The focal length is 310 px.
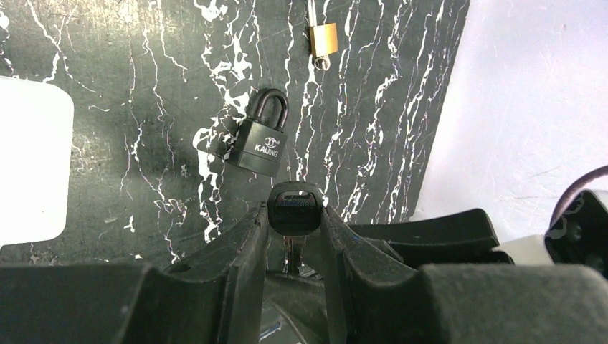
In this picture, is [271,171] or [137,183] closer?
[137,183]

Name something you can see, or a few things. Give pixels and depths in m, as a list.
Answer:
- key (292, 213): 0.142 m

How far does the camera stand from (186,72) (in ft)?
0.856

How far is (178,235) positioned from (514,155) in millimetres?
601

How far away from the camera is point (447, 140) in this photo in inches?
26.05

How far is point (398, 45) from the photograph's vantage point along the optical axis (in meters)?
0.460

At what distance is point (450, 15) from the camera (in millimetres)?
541

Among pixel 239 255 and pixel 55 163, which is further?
pixel 55 163

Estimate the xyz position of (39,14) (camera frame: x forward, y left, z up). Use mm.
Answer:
(189, 160, 99)

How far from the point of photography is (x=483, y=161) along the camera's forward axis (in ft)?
2.031

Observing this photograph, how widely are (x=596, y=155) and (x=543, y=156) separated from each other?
6.7 cm

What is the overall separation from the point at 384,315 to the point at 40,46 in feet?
0.823

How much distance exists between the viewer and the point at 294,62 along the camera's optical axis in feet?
1.105

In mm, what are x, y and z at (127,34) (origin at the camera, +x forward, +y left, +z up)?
(223, 125, 102)

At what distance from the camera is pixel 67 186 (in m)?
0.208

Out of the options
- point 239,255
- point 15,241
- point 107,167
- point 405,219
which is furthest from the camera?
point 405,219

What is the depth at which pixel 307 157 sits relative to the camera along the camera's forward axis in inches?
15.74

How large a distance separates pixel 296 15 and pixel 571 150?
52.3cm
